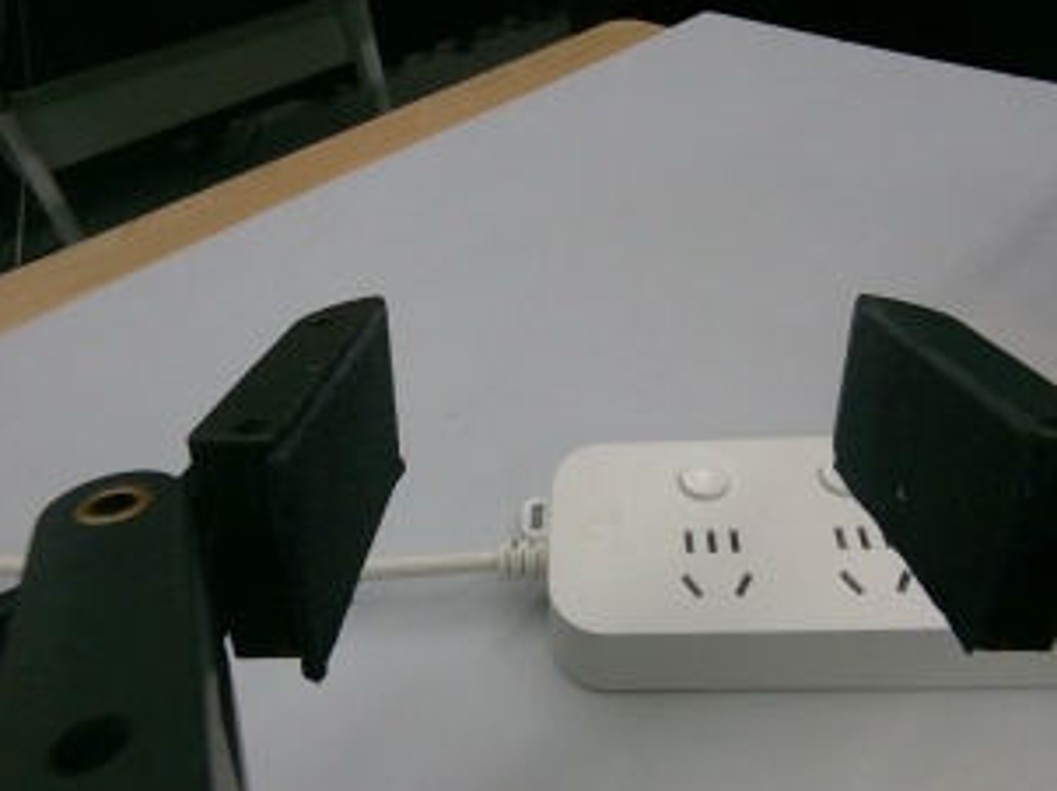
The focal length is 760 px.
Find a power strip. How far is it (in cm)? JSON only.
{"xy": [736, 558], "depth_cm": 21.3}
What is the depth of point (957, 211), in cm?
39.3
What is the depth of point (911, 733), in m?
0.203
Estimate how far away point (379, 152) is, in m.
0.526
